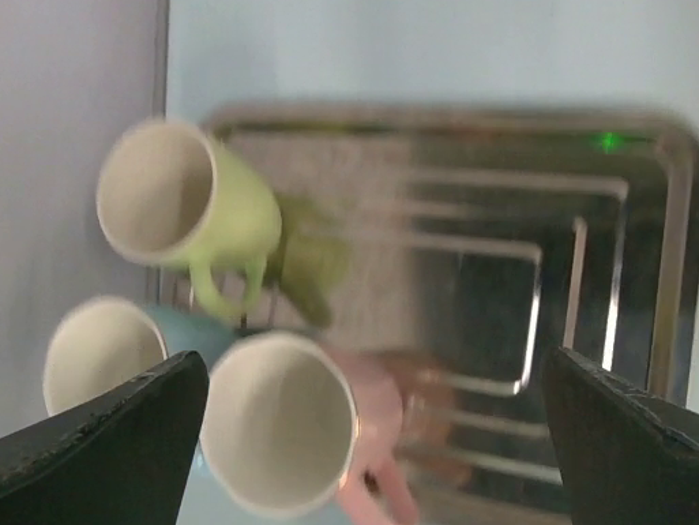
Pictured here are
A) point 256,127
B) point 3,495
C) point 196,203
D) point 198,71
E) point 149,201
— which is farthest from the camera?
point 198,71

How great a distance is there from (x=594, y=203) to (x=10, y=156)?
38.3 cm

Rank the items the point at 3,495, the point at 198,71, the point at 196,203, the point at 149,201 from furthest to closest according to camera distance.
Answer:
the point at 198,71 > the point at 196,203 > the point at 149,201 > the point at 3,495

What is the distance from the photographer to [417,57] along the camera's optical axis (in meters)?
0.410

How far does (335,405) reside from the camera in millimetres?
386

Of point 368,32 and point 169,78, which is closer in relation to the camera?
point 368,32

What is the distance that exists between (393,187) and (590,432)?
0.985ft

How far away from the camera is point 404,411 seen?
36.6 centimetres

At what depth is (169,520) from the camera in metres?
0.122

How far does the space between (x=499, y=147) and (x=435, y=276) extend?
0.302ft

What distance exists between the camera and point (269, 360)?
0.995 feet

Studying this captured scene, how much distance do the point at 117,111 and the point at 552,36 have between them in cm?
35.0

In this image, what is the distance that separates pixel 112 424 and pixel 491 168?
32.0 centimetres

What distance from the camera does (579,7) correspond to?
0.376 m

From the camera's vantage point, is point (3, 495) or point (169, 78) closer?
point (3, 495)

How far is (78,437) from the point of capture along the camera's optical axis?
8.9cm

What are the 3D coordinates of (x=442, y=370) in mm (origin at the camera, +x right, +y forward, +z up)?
(59, 364, -68)

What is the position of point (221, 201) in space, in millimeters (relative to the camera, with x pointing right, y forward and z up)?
(-70, 328, 33)

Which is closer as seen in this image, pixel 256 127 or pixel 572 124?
pixel 572 124

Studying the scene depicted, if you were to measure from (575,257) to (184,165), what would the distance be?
0.250 metres

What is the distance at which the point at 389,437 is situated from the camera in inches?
12.50

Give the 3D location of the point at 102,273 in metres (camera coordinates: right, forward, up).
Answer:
(-0.194, 0.471, -0.009)

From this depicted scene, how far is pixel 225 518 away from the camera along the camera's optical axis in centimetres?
39.8
